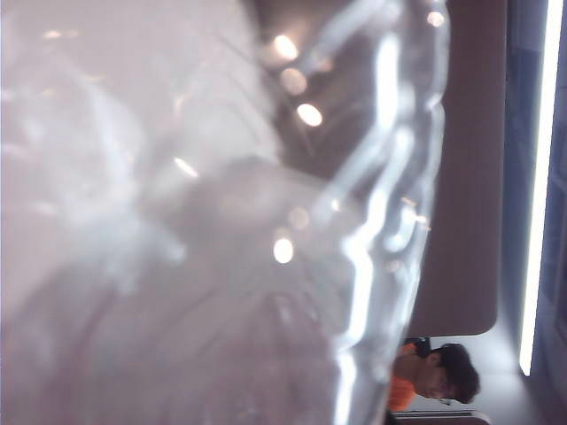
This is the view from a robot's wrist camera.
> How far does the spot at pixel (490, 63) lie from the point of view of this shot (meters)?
0.480 m
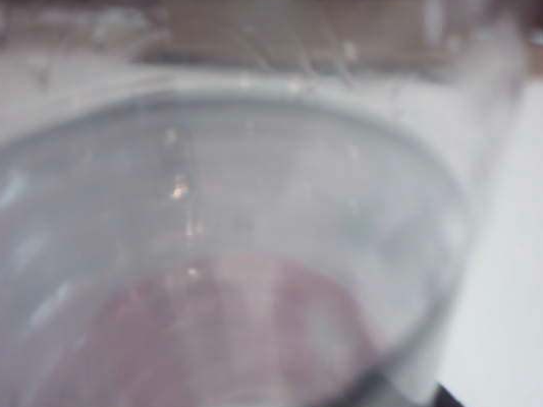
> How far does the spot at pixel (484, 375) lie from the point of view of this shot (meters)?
0.172 m
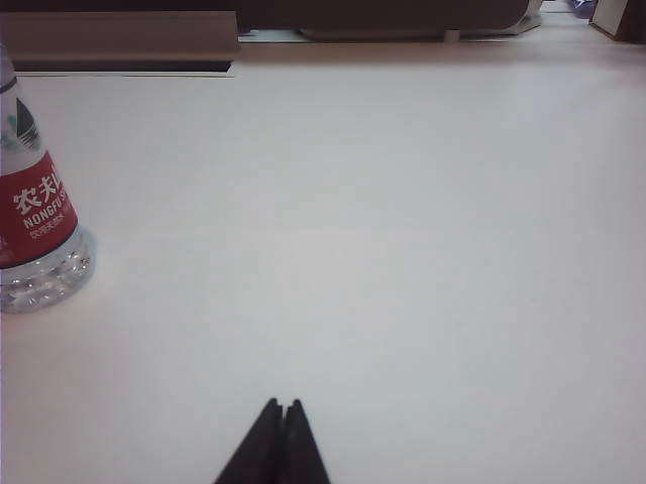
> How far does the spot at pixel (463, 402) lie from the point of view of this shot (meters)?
0.231 m
